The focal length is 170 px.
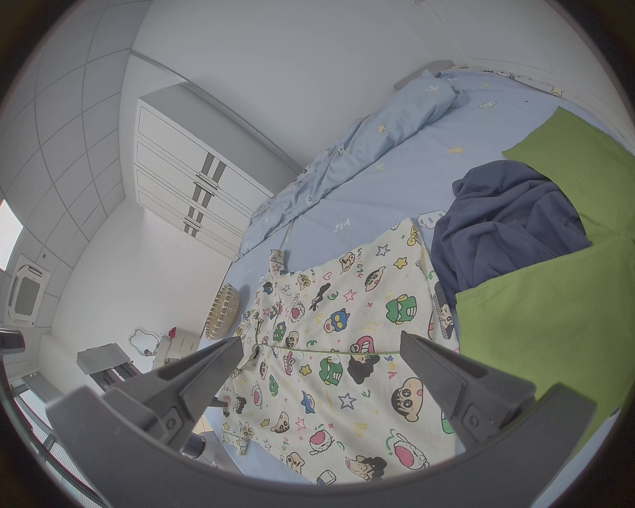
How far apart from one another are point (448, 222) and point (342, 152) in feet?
1.781

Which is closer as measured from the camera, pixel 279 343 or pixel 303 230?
pixel 279 343

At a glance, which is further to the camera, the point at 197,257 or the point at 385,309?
the point at 197,257

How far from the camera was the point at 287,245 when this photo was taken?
2.162 feet

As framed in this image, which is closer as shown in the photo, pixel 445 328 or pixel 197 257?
pixel 445 328

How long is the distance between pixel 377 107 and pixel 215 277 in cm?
294.9

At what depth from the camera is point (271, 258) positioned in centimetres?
57.3

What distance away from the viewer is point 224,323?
595 mm

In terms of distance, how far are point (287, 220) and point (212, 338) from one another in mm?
611

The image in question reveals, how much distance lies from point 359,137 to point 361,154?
95 mm

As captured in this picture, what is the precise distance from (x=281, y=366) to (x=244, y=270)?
2.468 ft

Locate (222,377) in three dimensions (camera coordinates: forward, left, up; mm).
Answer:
(66, 47, -60)

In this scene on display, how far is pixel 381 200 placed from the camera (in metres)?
0.379

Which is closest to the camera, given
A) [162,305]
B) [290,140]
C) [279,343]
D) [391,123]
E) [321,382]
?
[321,382]

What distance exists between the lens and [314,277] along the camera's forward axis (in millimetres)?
409

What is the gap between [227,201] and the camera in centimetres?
150.7

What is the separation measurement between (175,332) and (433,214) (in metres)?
3.609

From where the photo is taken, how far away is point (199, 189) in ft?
4.599

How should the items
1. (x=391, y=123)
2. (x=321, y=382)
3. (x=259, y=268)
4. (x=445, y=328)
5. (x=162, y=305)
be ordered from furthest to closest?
(x=162, y=305), (x=259, y=268), (x=391, y=123), (x=321, y=382), (x=445, y=328)

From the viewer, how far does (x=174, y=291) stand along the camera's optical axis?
7.329 ft

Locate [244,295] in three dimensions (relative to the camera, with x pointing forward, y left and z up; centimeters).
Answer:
(74.3, 33.9, -18.8)

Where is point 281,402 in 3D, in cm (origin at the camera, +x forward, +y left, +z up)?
(27.1, 7.2, -29.4)

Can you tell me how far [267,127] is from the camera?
53.02 inches
